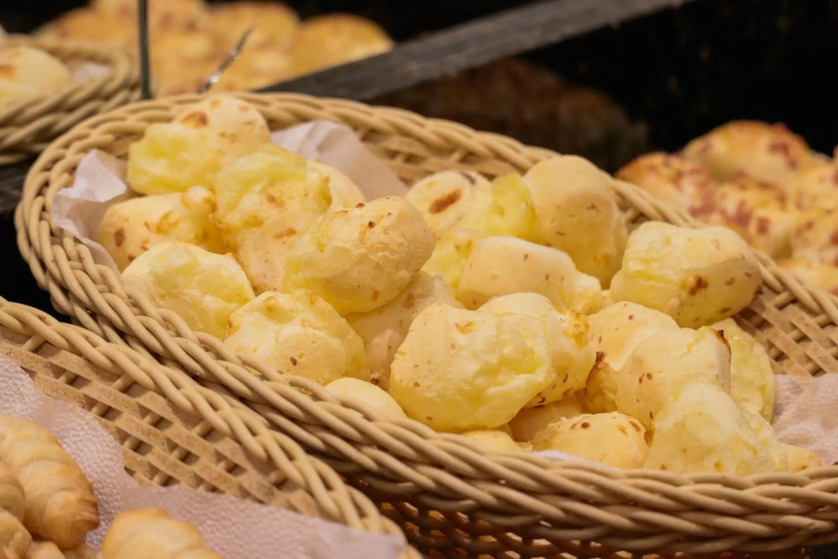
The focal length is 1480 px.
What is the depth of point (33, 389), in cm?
48.6
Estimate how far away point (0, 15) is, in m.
0.93
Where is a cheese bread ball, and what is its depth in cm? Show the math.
Position in the image: (468, 369)
Endpoints: (390, 380), (550, 355)
Size in the image = sqrt((550 - 390)**2 + (380 - 355)**2) = 162 px
Physical size ~ 5.4 cm
Distance from the camera = focal length * physical size / size in the image = 1480 * 5.4 / 162 = 49.3 cm
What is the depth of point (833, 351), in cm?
54.3
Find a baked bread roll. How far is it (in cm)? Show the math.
Position in the image: (750, 151)
Endpoints: (685, 149), (810, 153)
Size in the image = sqrt((810 - 685)**2 + (153 - 149)**2) = 125 px
Physical size ~ 6.7 cm
Distance from the camera = focal length * physical size / size in the image = 1480 * 6.7 / 125 = 79.3 cm
